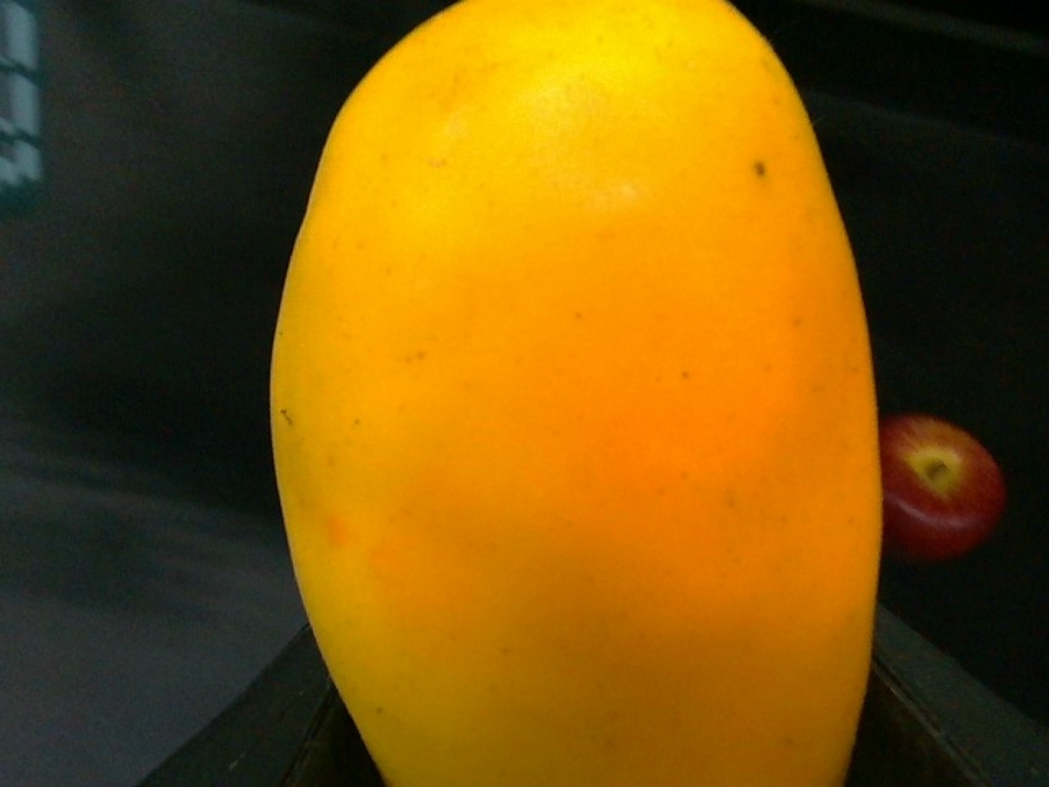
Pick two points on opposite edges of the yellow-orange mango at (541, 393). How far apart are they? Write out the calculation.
True span ≈ 6.2 cm
Opposite edges: (271, 393), (874, 393)
Span in pixels = 874 - 271 = 603 px
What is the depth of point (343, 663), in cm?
6.6
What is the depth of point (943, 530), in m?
0.318
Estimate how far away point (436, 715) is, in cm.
6.0
